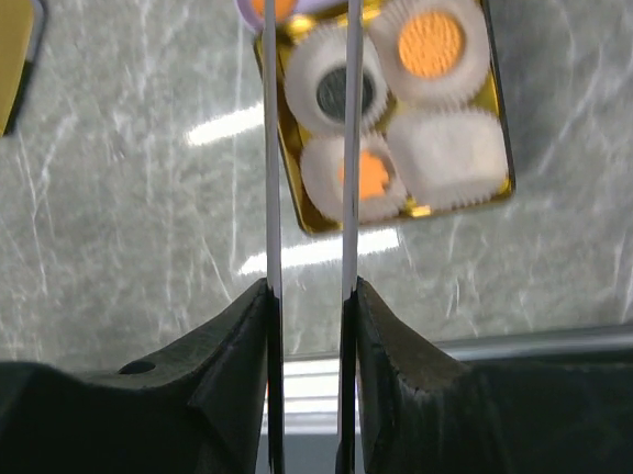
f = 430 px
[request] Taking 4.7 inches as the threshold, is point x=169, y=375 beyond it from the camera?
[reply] nope
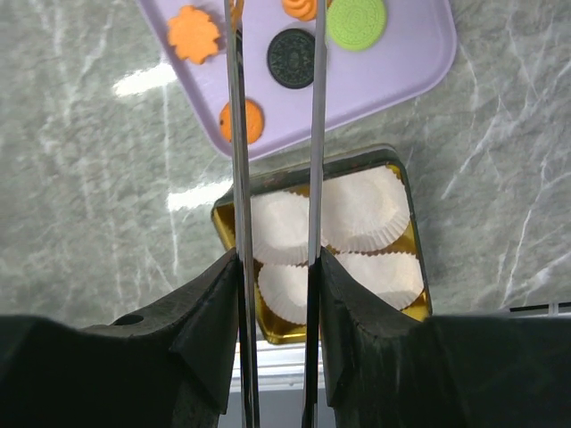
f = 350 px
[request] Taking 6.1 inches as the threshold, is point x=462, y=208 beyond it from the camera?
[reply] yep
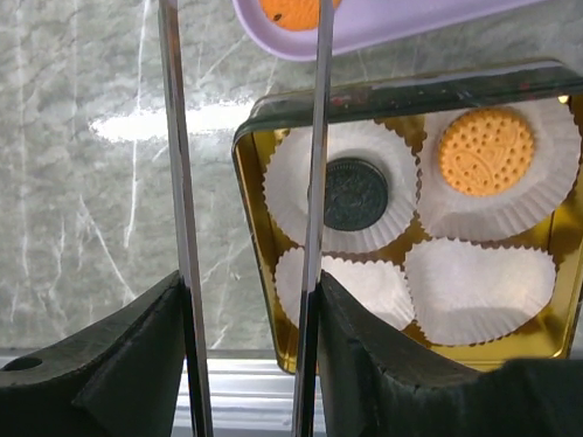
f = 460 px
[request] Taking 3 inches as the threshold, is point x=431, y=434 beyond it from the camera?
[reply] nope
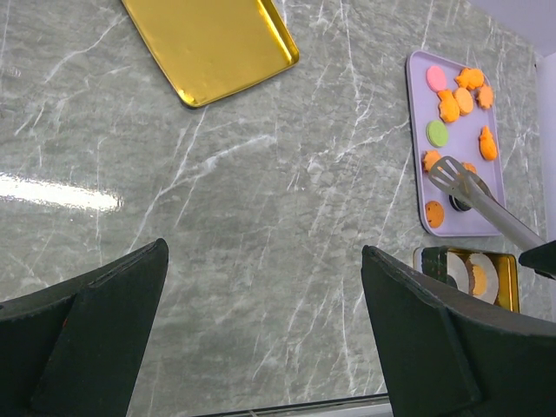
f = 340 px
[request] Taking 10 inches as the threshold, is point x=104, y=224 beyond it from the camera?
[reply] yep
